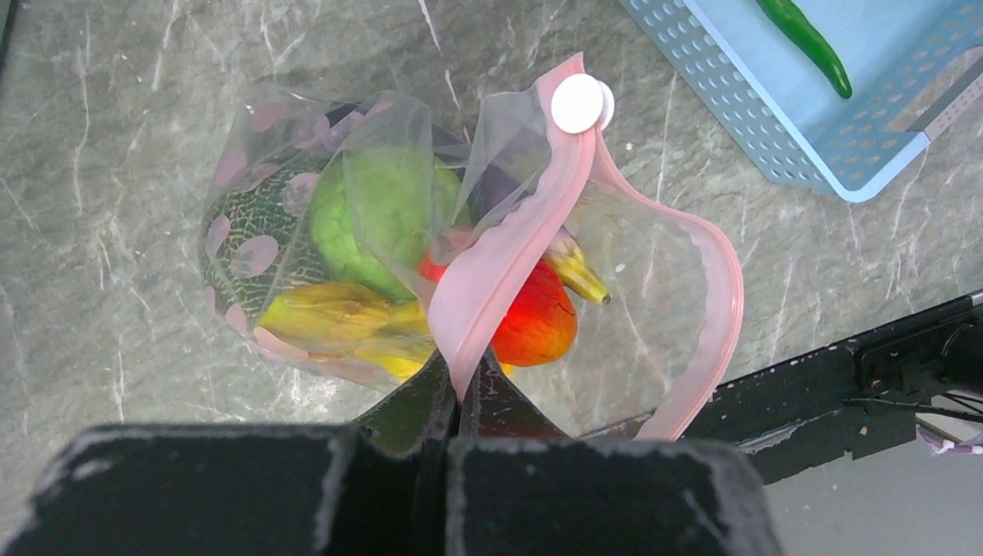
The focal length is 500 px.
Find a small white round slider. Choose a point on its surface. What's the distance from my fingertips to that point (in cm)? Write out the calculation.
Where the fingertips would meet: at (469, 339), depth ≈ 14.9 cm
Small white round slider: at (576, 104), depth ≈ 13.6 cm
Ahead = object depth - fingertip depth = 13.6 - 14.9 = -1.3 cm
Right of the fingertips ≈ 3.0 cm
Down from the fingertips ≈ -6.5 cm
Distance = sqrt(ahead^2 + right^2 + down^2) = sqrt((-1.3)^2 + 3.0^2 + (-6.5)^2) = 7.3 cm
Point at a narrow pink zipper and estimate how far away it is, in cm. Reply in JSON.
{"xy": [511, 256], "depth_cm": 12.2}
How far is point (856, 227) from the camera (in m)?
0.421
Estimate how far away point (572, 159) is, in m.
0.133
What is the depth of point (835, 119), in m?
0.387
